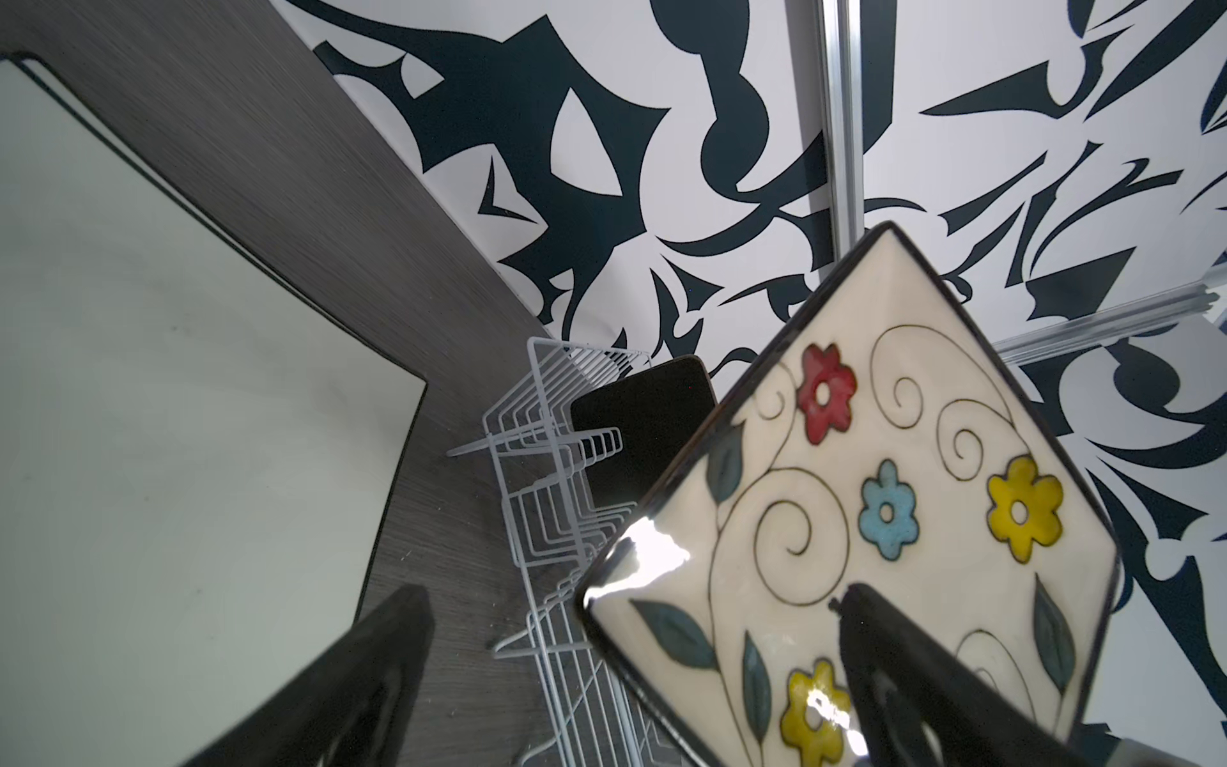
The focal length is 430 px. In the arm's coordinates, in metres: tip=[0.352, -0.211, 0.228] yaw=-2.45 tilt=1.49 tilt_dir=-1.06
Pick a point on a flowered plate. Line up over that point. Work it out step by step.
Flowered plate: pixel (875, 464)
Going straight down, the gripper lands at: (106, 731)
Error right in the picture ≈ 0.081 m
Error up in the picture ≈ 0.074 m
Picture right, in the arm's axes = (cos(yaw), sin(yaw)) = (cos(-2.45), sin(-2.45)) = (-0.770, -0.638)
Picture up, in the arm's axes = (-sin(yaw), cos(yaw)) = (0.638, -0.770)
Move = error right * picture right + error up * picture up = 0.081 * (-0.770, -0.638) + 0.074 * (0.638, -0.770) = (-0.015, -0.109) m
Goal = tip + move = (0.352, -0.211) + (-0.015, -0.109) = (0.337, -0.320) m
Distance to move = sqrt((-0.015)^2 + (-0.109)^2) = 0.110 m
Lined up before the move (within 0.02 m)? 0.110 >= 0.02, so no
